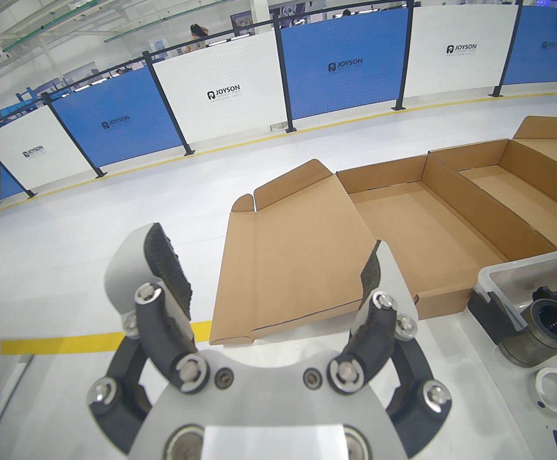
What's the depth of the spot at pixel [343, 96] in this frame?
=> 252.1 cm.
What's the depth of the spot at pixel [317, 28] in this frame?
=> 205.9 cm.
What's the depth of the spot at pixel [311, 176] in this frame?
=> 47.2 cm.
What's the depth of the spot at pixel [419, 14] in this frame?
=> 199.7 cm.
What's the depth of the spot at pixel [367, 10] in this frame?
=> 201.9 cm.
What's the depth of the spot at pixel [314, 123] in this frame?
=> 261.4 cm.
